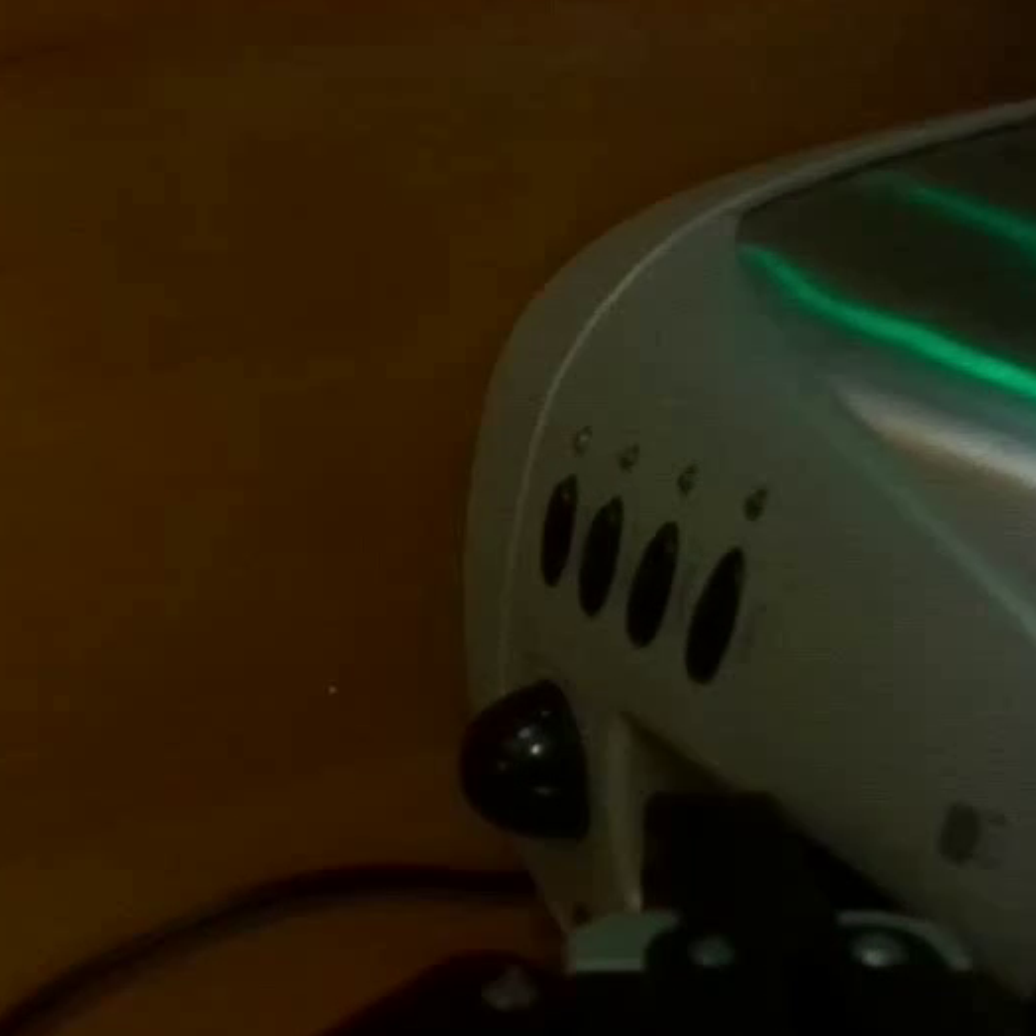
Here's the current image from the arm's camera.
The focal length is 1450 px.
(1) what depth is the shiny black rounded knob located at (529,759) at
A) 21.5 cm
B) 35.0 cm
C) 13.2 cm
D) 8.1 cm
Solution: A
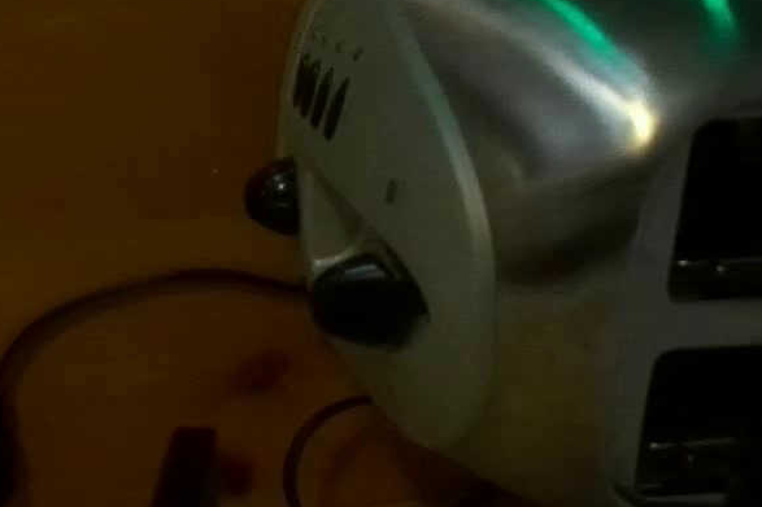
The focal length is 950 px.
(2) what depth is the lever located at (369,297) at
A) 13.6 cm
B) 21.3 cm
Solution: B
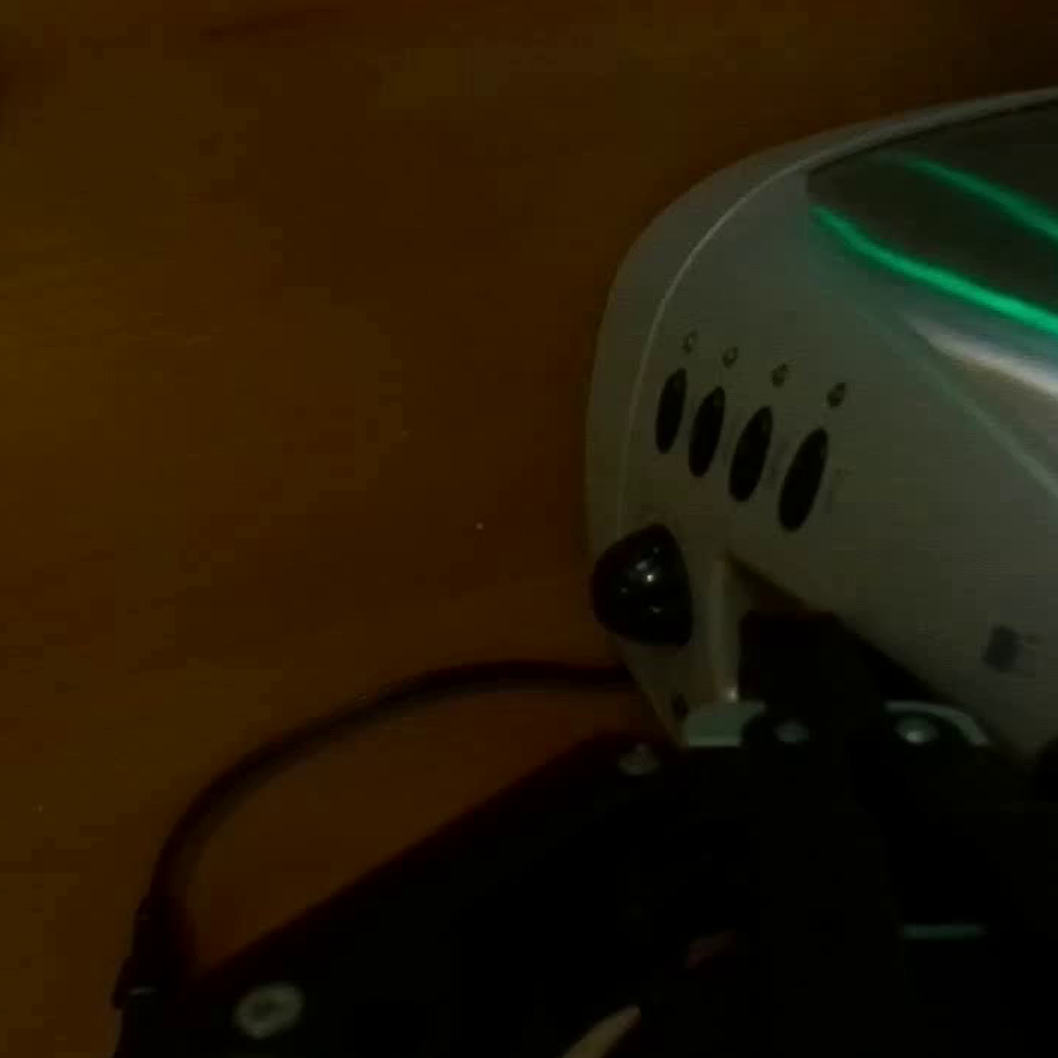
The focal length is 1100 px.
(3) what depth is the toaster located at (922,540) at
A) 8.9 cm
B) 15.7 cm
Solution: B
